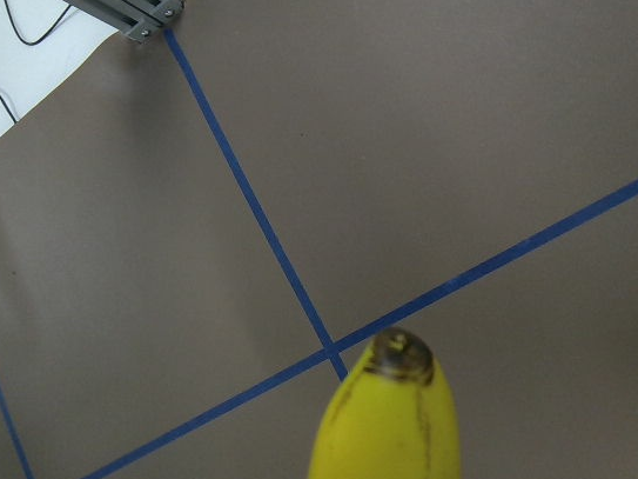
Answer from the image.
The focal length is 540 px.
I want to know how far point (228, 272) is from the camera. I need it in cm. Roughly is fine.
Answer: roughly 53 cm
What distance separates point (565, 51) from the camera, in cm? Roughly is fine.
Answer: roughly 42 cm
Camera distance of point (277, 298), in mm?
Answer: roughly 507 mm
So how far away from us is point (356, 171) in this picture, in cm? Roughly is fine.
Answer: roughly 48 cm
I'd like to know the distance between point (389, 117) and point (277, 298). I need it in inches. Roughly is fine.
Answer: roughly 8 in
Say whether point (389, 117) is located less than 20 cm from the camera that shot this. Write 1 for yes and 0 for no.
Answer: 0
